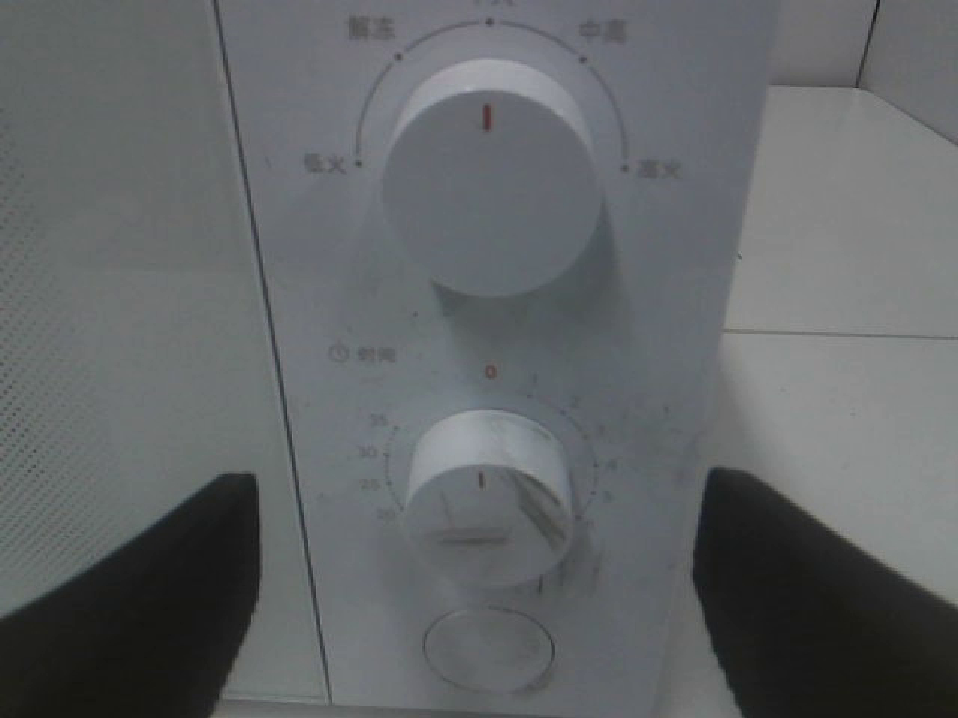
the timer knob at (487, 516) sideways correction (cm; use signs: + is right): 0.2
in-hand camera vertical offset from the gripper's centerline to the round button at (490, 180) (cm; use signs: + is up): 5.2
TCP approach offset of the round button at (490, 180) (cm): 1.9
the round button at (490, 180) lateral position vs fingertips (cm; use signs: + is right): 0.2
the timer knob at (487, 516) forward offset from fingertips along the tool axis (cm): 3.1
